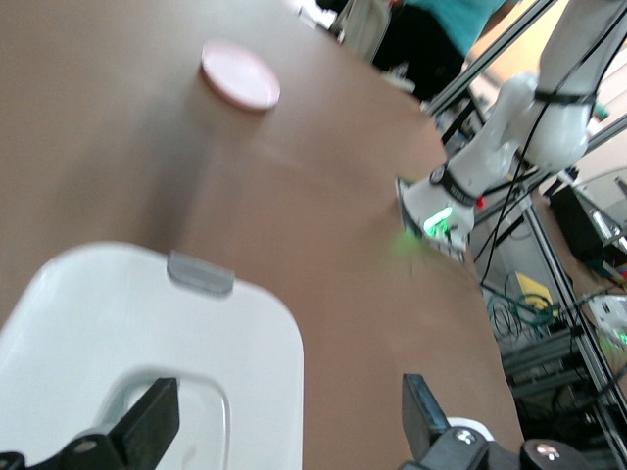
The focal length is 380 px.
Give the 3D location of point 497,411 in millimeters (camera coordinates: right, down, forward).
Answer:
(366, 350, 763)

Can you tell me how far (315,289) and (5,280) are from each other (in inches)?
16.62

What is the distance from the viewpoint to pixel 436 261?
0.946m

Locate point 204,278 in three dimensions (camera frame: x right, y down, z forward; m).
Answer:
(-0.108, 0.038, 0.363)

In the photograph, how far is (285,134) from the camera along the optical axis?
868 millimetres

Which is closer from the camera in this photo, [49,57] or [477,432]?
[477,432]

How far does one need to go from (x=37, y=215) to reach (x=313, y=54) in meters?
1.001

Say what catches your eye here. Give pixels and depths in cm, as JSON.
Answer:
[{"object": "box", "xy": [226, 323], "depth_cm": 35.2}, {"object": "pink plate", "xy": [241, 75], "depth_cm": 87.7}]

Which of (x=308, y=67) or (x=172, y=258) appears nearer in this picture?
(x=172, y=258)

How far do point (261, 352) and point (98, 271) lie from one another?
0.157 metres

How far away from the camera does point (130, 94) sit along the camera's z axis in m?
0.658

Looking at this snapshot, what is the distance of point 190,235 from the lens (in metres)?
0.571

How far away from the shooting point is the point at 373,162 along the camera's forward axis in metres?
1.044

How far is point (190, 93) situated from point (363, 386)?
0.636 meters

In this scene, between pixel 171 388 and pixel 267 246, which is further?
pixel 267 246

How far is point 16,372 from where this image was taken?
0.249m

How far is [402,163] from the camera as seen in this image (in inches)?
45.34

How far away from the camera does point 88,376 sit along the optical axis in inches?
10.62
